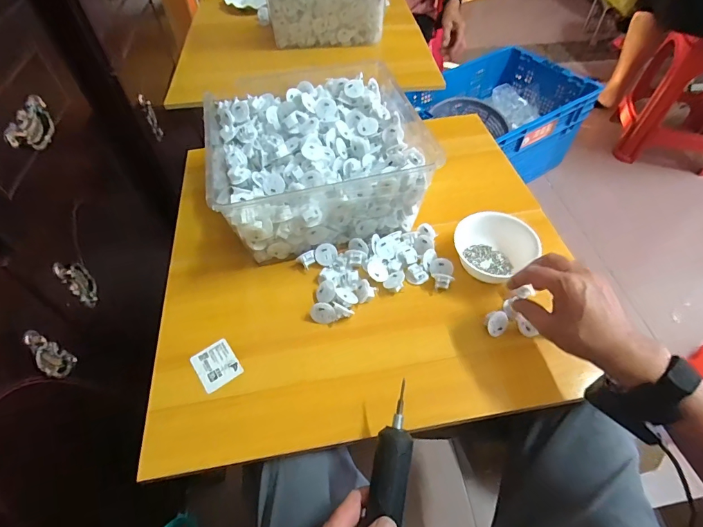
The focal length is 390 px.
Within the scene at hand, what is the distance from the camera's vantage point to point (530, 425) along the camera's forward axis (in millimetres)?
527

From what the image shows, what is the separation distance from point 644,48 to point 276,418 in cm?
173.5

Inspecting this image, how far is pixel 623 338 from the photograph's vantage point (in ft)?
1.229

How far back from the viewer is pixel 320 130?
23.93 inches

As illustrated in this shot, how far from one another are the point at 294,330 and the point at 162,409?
0.180 metres

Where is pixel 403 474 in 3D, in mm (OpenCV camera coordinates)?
(51, 206, 385)

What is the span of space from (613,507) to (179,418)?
0.506 metres

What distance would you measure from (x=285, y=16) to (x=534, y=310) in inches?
31.23

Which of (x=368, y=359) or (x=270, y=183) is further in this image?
(x=270, y=183)

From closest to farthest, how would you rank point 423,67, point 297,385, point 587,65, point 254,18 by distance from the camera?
point 297,385 < point 423,67 < point 254,18 < point 587,65

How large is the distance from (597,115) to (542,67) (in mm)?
448

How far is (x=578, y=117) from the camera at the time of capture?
120.1 cm

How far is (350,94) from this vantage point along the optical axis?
0.645 meters

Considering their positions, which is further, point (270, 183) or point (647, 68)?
point (647, 68)

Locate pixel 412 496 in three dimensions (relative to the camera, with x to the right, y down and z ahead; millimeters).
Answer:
(126, 485, 818)

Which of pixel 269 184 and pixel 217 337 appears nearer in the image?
pixel 217 337

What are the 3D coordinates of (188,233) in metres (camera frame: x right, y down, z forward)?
(-0.254, -0.047, 0.615)

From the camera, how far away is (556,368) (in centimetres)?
47.8

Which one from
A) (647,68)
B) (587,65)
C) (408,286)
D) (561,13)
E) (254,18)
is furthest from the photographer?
(561,13)

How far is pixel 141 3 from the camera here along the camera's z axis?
73.3 centimetres

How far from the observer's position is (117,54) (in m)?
0.632

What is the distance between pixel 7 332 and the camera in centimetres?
42.1

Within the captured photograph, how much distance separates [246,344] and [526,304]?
0.354 m
